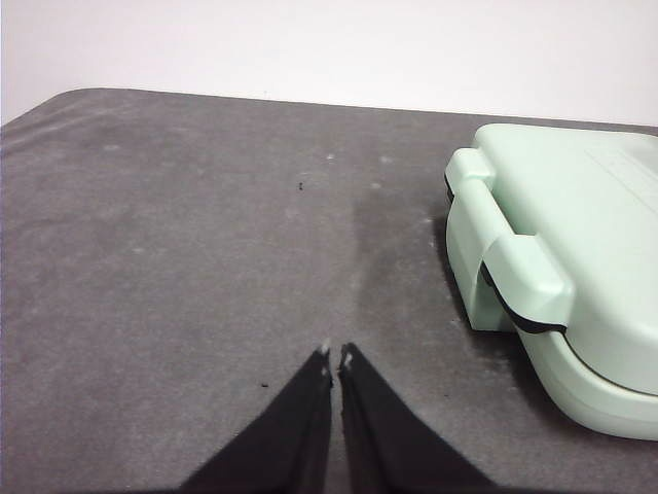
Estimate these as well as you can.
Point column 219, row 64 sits 66.8 centimetres from the camera.
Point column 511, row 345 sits 29.8 centimetres from the camera.
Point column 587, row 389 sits 21.0 centimetres from the camera.
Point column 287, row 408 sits 8.8 centimetres from the camera.
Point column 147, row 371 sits 26.2 centimetres from the camera.
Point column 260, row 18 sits 63.5 centimetres from the camera.
